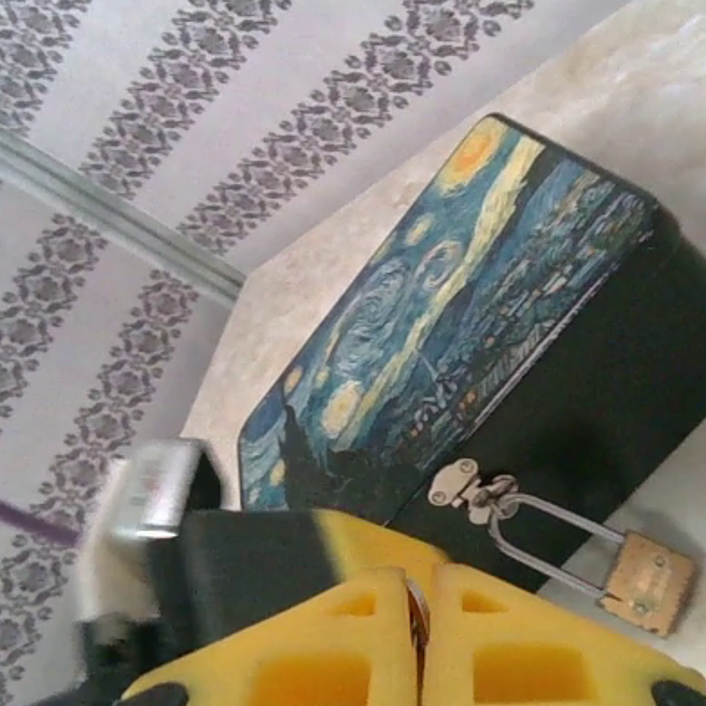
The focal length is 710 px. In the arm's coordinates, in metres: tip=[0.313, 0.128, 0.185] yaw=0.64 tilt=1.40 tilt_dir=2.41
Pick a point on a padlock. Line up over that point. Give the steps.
Padlock: pixel (650, 580)
Spot straight below the gripper: right of the picture
Error right in the picture ~ -0.049 m
Error up in the picture ~ 0.083 m
Picture right, in the arm's axes = (cos(yaw), sin(yaw)) = (cos(0.64), sin(0.64)) = (0.802, 0.597)
Picture up, in the arm's axes = (-sin(yaw), cos(yaw)) = (-0.597, 0.802)
Move = error right * picture right + error up * picture up = -0.049 * (0.802, 0.597) + 0.083 * (-0.597, 0.802) = (-0.089, 0.037) m
New position = tip + move = (0.313, 0.128) + (-0.089, 0.037) = (0.224, 0.165) m
Length of the move = sqrt((-0.089)**2 + 0.037**2) = 0.096 m
Already lined up (within 0.02 m)? 0.096 >= 0.02, so no
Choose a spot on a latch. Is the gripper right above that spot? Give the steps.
Latch: pixel (461, 484)
Spot straight below the gripper: right of the picture
Error right in the picture ~ -0.081 m
Error up in the picture ~ 0.114 m
Picture right, in the arm's axes = (cos(yaw), sin(yaw)) = (cos(0.64), sin(0.64)) = (0.802, 0.597)
Picture up, in the arm's axes = (-sin(yaw), cos(yaw)) = (-0.597, 0.802)
Move = error right * picture right + error up * picture up = -0.081 * (0.802, 0.597) + 0.114 * (-0.597, 0.802) = (-0.133, 0.043) m
New position = tip + move = (0.313, 0.128) + (-0.133, 0.043) = (0.180, 0.171) m
Length of the move = sqrt((-0.133)**2 + 0.043**2) = 0.140 m
Lined up (within 0.02 m)? 0.140 >= 0.02, so no
